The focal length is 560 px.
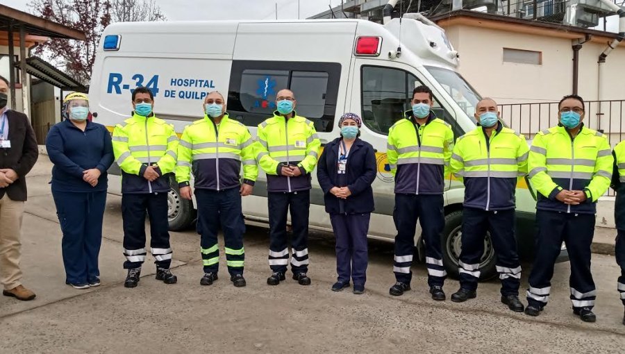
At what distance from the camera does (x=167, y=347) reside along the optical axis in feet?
12.9

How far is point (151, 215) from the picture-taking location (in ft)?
18.1

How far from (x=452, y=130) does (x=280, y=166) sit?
1777mm

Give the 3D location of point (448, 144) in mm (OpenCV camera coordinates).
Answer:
(1285, -312, 5297)

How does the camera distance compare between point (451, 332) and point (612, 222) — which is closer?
point (451, 332)

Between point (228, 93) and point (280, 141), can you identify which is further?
point (228, 93)

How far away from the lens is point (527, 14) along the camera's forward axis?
2347 cm

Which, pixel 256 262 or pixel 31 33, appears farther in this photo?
pixel 31 33

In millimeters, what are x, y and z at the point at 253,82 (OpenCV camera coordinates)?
(-719, -1140, 6777)

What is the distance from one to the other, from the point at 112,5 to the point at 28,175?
49.5 ft

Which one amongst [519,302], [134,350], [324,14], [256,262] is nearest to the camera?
[134,350]

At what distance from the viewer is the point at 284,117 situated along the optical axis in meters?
5.59

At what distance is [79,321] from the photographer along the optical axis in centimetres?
443

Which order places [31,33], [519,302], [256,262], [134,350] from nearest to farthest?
[134,350]
[519,302]
[256,262]
[31,33]

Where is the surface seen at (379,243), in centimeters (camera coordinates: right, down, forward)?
(89, 88, 746)

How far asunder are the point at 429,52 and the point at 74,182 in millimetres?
3942

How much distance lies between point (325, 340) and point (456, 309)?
140 cm

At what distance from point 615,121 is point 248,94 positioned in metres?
12.6

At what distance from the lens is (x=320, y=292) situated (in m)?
5.30

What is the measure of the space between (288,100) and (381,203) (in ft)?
5.12

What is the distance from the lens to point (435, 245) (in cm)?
528

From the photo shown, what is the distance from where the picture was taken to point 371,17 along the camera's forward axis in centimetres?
1664

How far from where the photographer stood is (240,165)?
5.63 metres
